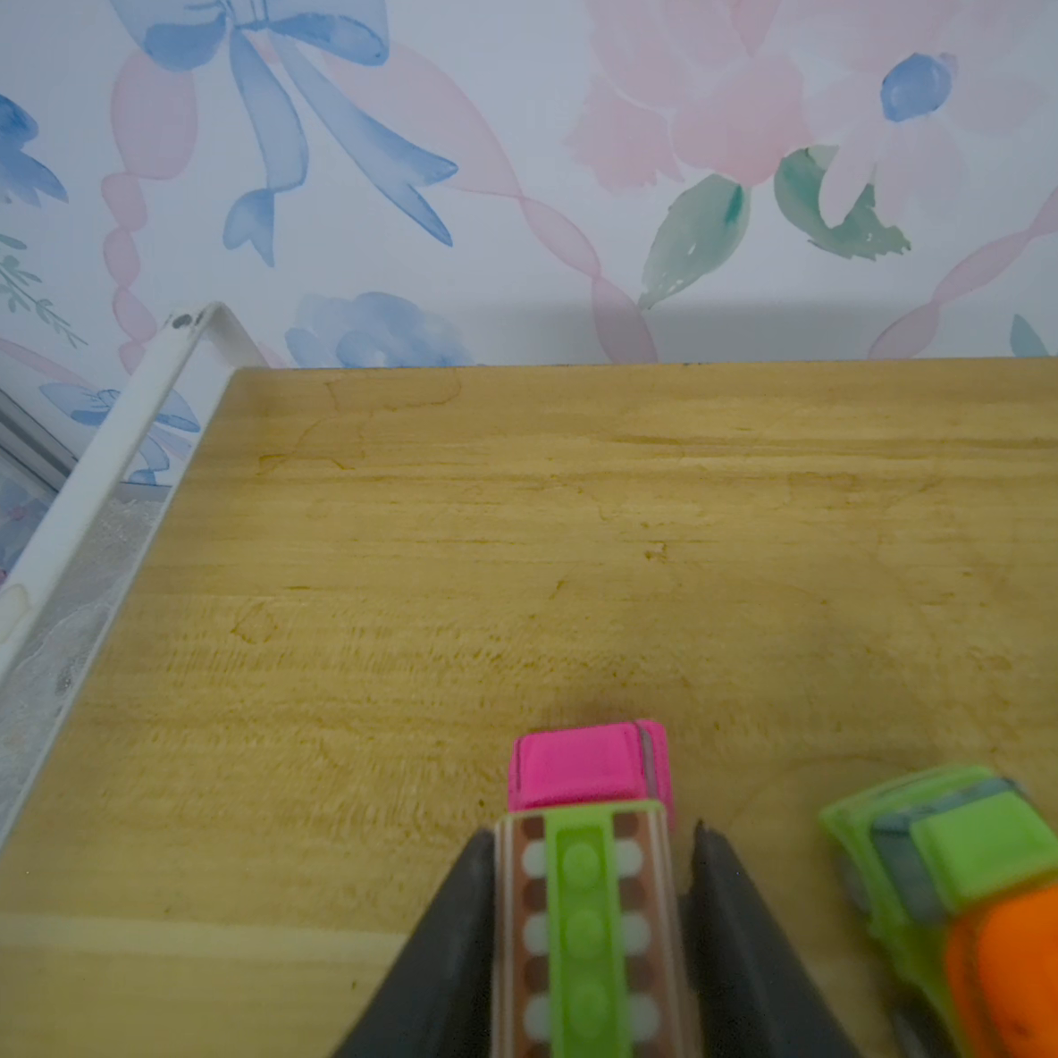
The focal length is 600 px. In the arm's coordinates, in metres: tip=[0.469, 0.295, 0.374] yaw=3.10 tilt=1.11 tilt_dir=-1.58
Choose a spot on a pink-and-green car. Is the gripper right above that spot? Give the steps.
Pink-and-green car: at (585, 775)
Where the gripper would land: (587, 863)
Gap right in the picture ≈ 0.001 m
Gap up in the picture ≈ 0.008 m
Picture right, in the arm's axes = (cos(yaw), sin(yaw)) = (cos(3.10), sin(3.10)) = (-0.999, 0.042)
Picture up, in the arm's axes = (-sin(yaw), cos(yaw)) = (-0.042, -0.999)
Move = gap right * picture right + gap up * picture up = 0.001 * (-0.999, 0.042) + 0.008 * (-0.042, -0.999) = (-0.001, -0.008) m
Target = tip + move = (0.469, 0.295) + (-0.001, -0.008) = (0.468, 0.287) m
Distance to move = sqrt((-0.001)^2 + (-0.008)^2) = 0.008 m
Lined up (within 0.02 m)? 0.008 < 0.02, so yes
